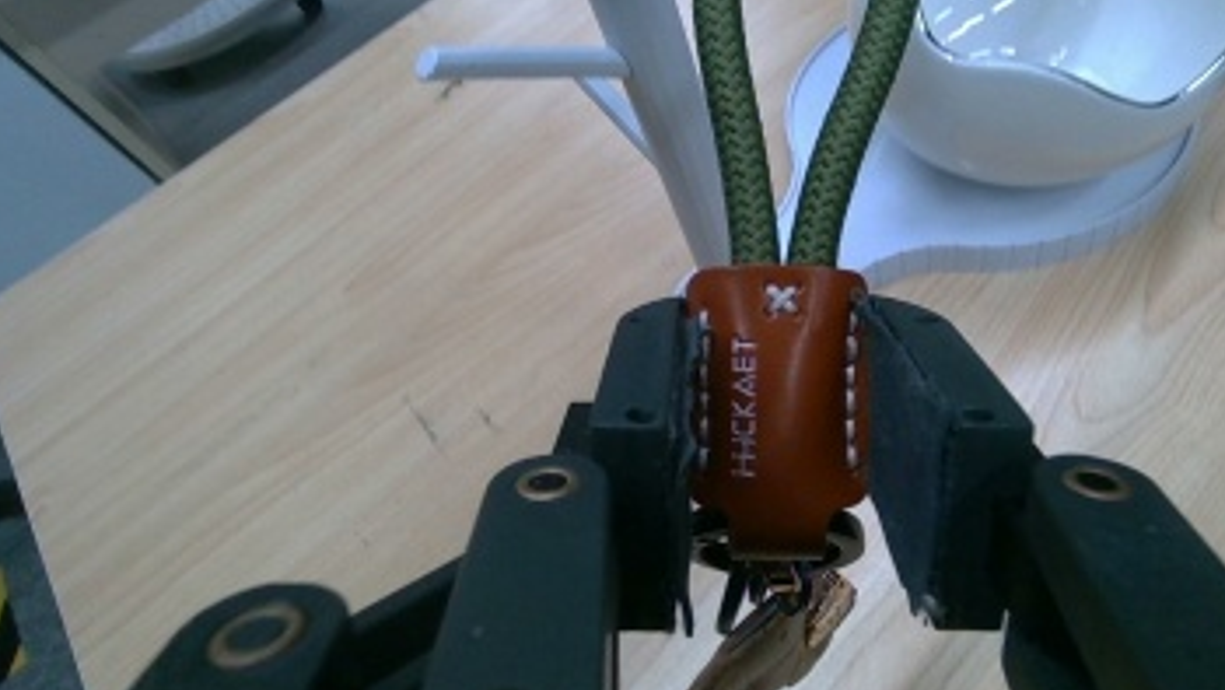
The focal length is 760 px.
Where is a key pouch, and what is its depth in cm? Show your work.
Pixel: (778, 418)
Edges: (777, 267), (777, 558)
Span in the image = 558 − 267 = 291 px
True span ≈ 3.5 cm
Distance = focal length × true span ÷ span in the image = 760 × 3.5 ÷ 291 = 9.1 cm
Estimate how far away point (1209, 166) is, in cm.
29.8
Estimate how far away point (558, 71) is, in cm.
16.8
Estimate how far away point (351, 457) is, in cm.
30.4
